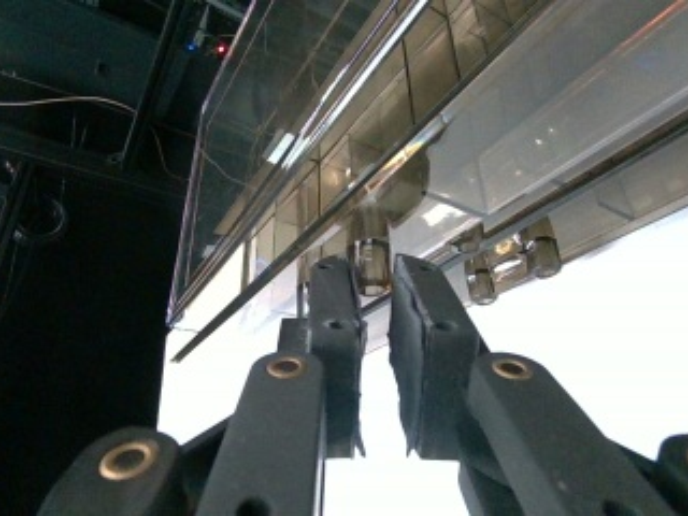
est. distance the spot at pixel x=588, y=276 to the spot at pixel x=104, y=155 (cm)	133.8
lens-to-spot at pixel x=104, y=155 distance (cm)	123.7
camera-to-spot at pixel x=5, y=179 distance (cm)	113.7
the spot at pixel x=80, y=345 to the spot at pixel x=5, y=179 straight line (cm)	46.1
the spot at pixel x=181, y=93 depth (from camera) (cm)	121.9
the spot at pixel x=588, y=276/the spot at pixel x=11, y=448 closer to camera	spot at pixel x=588, y=276
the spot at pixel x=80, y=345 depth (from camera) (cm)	113.5
